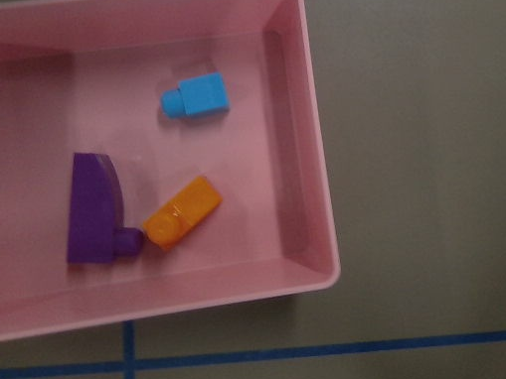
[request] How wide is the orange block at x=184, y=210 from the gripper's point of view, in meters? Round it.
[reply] Probably around 0.03 meters.
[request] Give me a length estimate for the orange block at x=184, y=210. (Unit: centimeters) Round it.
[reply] around 7 centimeters
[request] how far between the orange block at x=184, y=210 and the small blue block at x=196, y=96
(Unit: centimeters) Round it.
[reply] Looks like 10 centimeters.
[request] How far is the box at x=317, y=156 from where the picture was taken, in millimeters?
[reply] Depth: 351 millimeters.
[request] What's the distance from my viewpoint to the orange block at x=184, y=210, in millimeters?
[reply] It's about 397 millimeters away.
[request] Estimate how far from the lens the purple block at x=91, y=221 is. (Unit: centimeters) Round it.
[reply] That's 39 centimeters.
